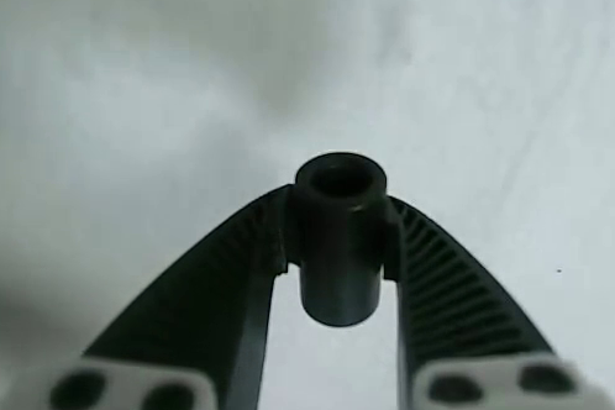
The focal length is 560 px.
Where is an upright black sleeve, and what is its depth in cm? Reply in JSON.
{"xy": [341, 255], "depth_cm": 12.2}
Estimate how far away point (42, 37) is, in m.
0.149
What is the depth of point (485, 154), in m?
0.162
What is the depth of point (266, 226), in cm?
11.7
